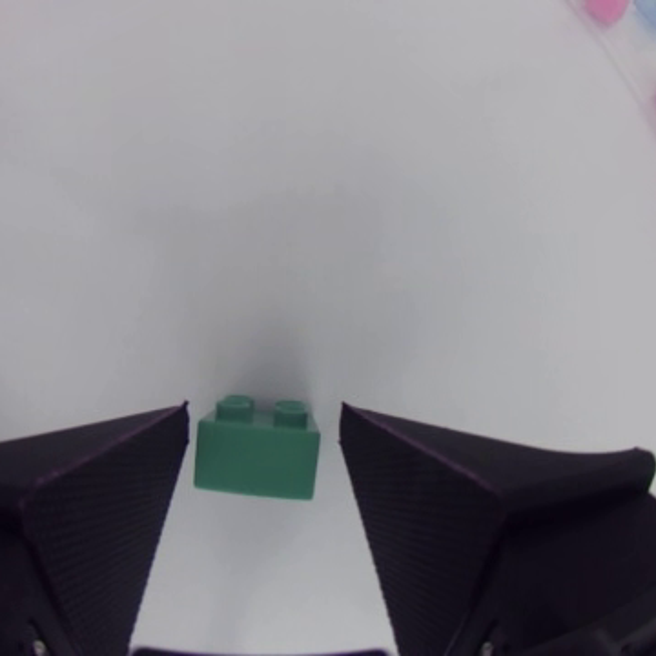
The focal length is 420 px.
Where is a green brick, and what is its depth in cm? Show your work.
Pixel: (256, 443)
Opposite edges: (196, 440), (318, 452)
Size in the image = sqrt((318 - 196)^2 + (452 - 440)^2) = 123 px
Real size: about 3.4 cm
Depth = focal length * real size / size in the image = 420 * 3.4 / 123 = 11.6 cm
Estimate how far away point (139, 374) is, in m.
0.136
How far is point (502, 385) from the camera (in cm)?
13.0
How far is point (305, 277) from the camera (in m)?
0.137
